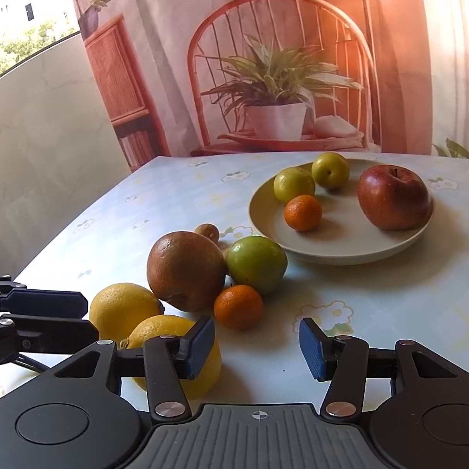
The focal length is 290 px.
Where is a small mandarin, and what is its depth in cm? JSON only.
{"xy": [239, 306], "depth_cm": 20.0}
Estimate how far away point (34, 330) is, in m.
0.10
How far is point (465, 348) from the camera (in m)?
0.16
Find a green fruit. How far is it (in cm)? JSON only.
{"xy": [256, 263], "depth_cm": 21.6}
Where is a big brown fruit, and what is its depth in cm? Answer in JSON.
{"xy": [186, 270], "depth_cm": 20.8}
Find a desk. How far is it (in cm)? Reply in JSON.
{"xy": [464, 296], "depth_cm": 18.8}
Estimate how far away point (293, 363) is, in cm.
18.7
